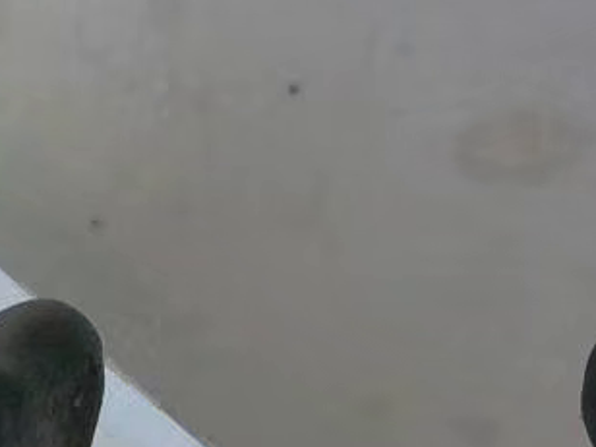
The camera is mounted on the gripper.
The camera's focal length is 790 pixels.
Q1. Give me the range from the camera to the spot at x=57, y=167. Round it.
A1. Looks like 79 cm.

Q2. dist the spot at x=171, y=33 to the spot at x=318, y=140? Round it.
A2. Close to 19 cm.

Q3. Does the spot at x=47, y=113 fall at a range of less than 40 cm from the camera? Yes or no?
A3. no

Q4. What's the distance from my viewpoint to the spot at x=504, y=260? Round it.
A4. It's about 45 cm away.

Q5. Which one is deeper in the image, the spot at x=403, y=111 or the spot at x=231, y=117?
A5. My answer is the spot at x=231, y=117.

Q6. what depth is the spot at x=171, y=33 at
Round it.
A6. Around 66 cm.

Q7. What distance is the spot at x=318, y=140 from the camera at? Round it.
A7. Looks like 55 cm.

